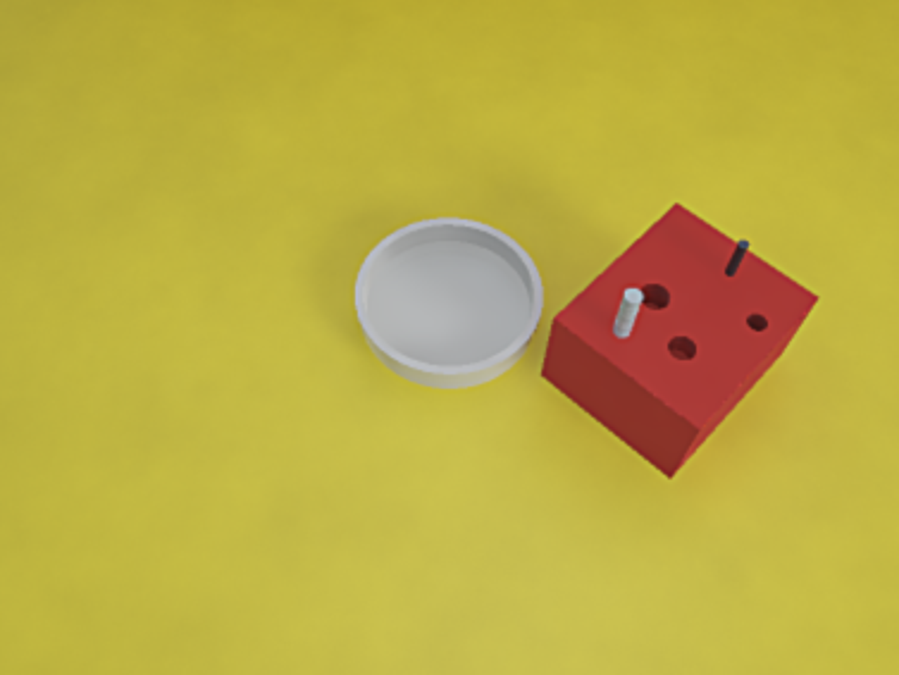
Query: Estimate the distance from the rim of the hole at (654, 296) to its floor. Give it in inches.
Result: 0.7
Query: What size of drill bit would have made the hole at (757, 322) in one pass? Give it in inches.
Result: 0.4
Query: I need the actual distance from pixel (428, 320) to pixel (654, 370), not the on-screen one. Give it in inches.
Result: 5.1
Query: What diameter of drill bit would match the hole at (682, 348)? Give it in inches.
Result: 0.5
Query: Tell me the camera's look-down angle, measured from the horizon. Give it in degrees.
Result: 59
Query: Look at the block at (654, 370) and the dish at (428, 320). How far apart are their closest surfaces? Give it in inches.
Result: 0.5
